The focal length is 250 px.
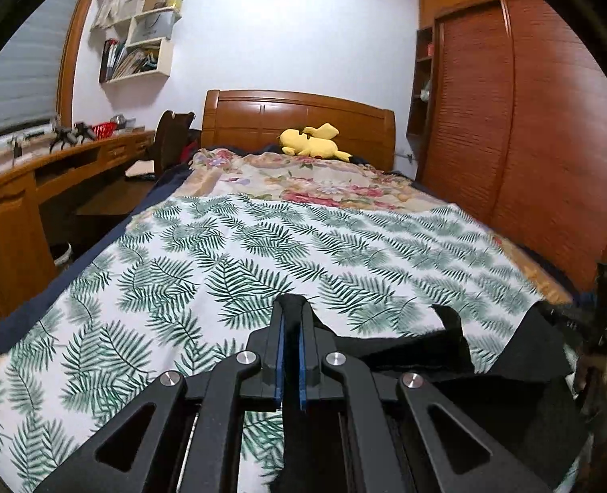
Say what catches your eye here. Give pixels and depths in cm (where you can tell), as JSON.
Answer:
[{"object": "bedspread", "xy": [219, 261], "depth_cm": 47.4}, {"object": "black garment", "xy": [440, 349]}]

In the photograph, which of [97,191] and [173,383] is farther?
[97,191]

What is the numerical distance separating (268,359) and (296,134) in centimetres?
159.4

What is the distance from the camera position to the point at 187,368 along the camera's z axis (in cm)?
25.8

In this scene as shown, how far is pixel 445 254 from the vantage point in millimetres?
635

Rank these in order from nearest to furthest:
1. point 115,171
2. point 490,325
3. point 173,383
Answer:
1. point 173,383
2. point 490,325
3. point 115,171

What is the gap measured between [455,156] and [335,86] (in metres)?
1.015

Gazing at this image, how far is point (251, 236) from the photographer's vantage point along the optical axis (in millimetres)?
577

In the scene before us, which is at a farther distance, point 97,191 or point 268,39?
point 268,39

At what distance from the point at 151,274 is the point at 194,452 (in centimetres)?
45.9

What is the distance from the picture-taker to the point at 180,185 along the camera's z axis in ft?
3.059

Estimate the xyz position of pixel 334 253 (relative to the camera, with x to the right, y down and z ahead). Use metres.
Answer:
(0.073, 0.017, 0.581)

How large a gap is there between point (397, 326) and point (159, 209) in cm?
74.9

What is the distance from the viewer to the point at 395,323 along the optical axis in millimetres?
389

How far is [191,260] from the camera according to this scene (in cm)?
46.5

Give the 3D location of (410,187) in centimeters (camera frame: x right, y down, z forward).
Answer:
(61.8, -34.1, 131.0)

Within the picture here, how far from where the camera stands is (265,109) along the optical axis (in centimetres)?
152.8

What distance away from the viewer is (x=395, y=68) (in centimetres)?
155.6
